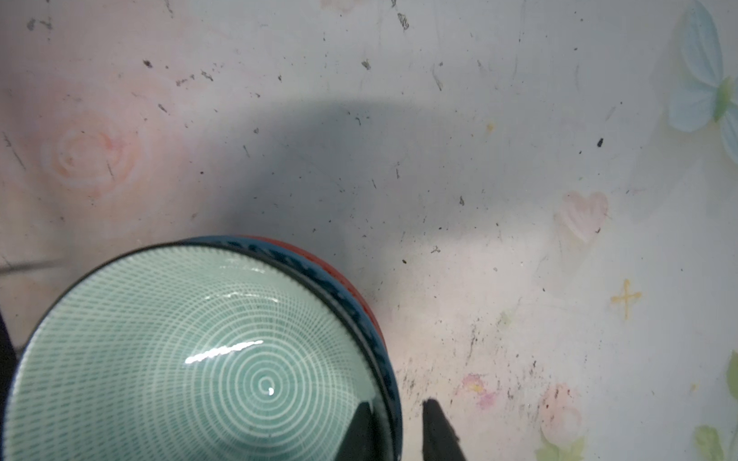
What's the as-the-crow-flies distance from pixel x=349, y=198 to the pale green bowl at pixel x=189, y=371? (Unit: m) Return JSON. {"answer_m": 0.104}
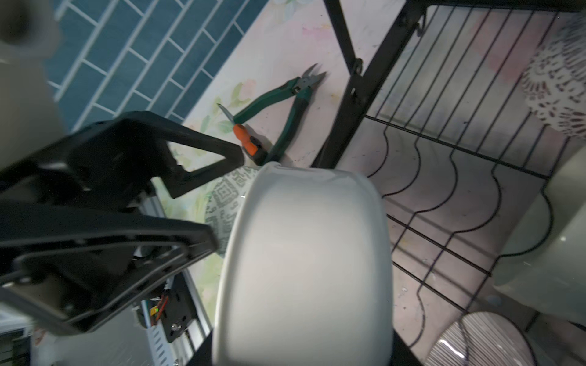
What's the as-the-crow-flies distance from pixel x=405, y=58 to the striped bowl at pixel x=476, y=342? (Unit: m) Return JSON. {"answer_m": 0.300}
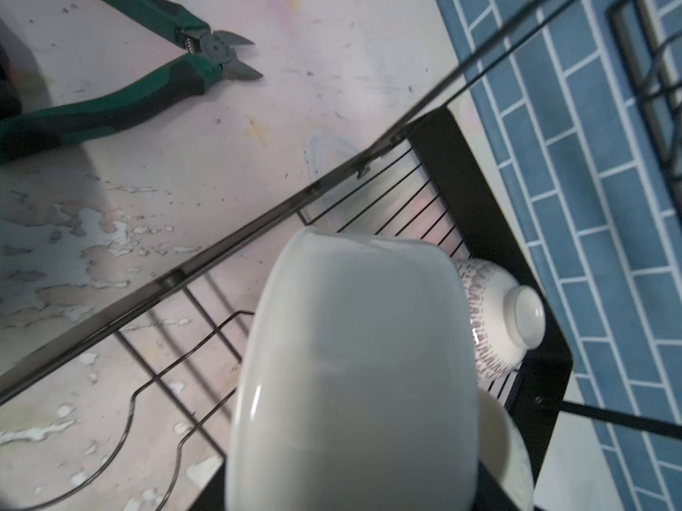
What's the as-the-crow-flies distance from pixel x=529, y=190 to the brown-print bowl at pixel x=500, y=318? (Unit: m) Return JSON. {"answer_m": 0.280}
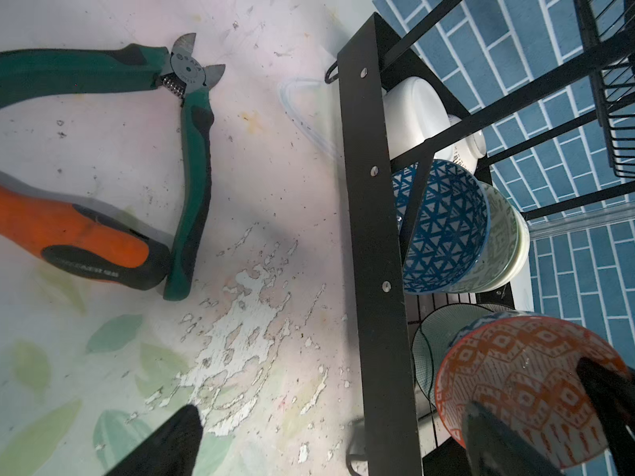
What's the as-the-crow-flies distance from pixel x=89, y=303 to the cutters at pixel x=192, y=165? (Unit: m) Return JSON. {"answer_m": 0.093}
